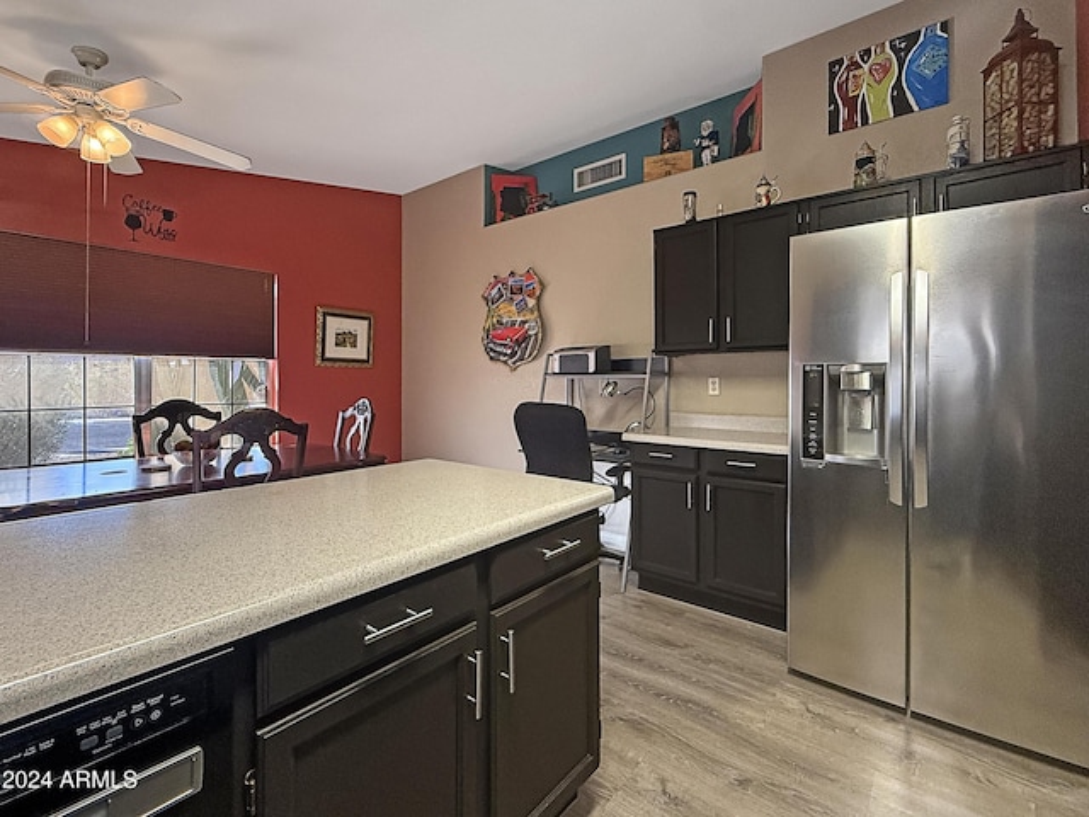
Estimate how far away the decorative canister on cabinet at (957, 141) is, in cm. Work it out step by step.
Endpoints: (958, 115), (957, 168)
Physical size ~ 22.4 cm
Size in the image = sqrt((958 - 957)**2 + (168 - 115)**2) = 53 px
Focal length ~ 590 px
Distance = focal length * physical size / size in the image = 590 * 22.4 / 53 = 249.4 cm
